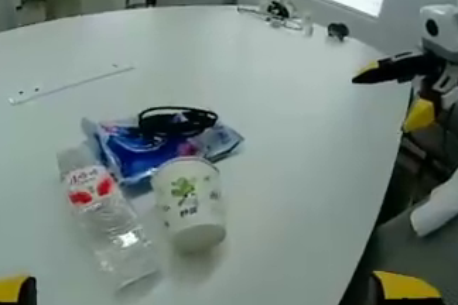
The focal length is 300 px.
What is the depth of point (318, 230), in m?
0.34
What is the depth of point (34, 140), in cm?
39.6
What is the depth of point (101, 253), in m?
0.25
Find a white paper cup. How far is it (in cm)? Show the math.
Pixel: (185, 181)
Endpoints: (181, 157), (197, 250)
Size in the image = sqrt((197 - 181)^2 + (250 - 157)^2) = 94 px
Actual size ≈ 9.7 cm
Depth = focal length * actual size / size in the image = 300 * 9.7 / 94 = 31.0 cm
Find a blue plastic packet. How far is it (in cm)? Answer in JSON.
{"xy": [132, 156], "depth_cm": 36.6}
